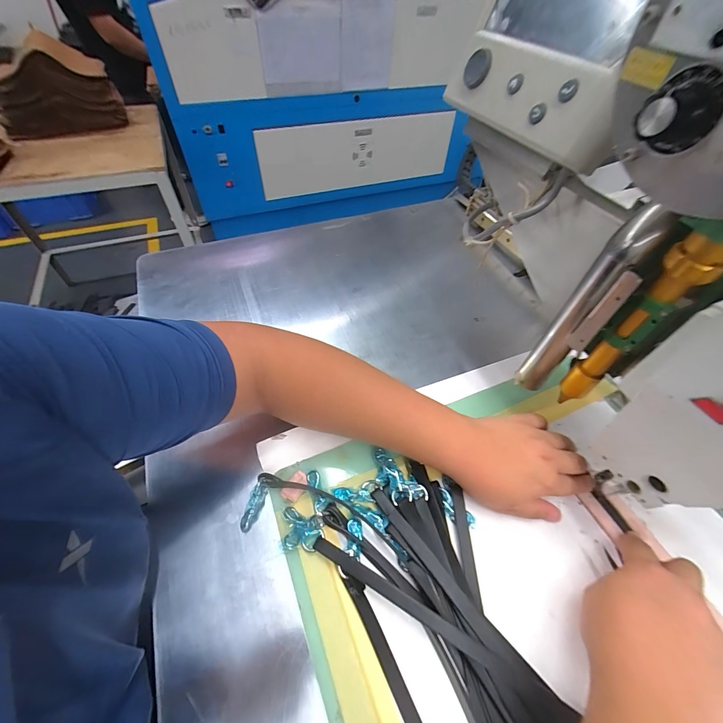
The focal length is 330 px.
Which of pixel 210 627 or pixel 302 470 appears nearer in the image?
pixel 210 627

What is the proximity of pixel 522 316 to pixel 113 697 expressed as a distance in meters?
0.628

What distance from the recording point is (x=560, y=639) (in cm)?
29.1

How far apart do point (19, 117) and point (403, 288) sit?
5.196ft

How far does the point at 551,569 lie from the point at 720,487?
16.8 cm

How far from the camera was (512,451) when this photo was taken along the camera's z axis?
326 millimetres

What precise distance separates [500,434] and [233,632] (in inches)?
12.07

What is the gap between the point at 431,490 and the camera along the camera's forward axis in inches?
13.93

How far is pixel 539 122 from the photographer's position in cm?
28.3

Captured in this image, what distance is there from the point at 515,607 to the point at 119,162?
1454 millimetres

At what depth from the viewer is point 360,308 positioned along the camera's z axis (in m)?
0.549

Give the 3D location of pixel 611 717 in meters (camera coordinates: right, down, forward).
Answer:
(0.157, 0.225, 0.208)

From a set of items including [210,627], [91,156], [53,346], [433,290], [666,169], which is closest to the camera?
[666,169]

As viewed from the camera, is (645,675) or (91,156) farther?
(91,156)

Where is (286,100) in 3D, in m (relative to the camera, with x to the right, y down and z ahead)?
(-0.301, -1.052, 1.326)

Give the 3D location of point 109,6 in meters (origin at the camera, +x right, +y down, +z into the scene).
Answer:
(-1.016, -1.430, 1.328)

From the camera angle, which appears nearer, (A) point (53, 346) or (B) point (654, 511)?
(A) point (53, 346)

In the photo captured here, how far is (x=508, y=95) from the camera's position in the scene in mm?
305

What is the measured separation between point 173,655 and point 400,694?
0.194 m

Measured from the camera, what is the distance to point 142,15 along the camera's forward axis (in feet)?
3.214

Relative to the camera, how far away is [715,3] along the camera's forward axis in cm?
14.8

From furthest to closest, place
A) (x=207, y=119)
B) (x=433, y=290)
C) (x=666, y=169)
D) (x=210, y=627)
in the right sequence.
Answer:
(x=207, y=119), (x=433, y=290), (x=210, y=627), (x=666, y=169)

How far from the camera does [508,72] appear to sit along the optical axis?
0.992 ft
